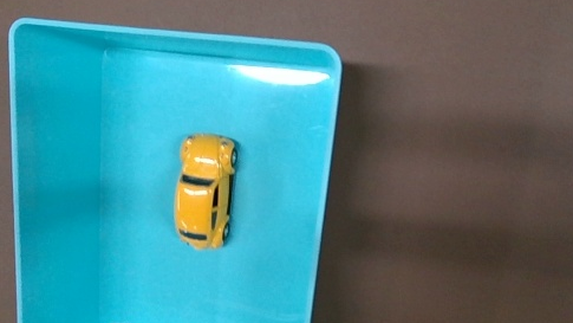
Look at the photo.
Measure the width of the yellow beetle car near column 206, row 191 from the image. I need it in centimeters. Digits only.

5

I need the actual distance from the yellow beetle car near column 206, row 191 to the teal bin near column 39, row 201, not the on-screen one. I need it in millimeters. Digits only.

139

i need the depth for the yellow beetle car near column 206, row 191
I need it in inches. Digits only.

15

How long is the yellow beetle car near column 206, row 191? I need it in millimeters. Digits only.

104

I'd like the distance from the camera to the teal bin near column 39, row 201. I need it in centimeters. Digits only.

38

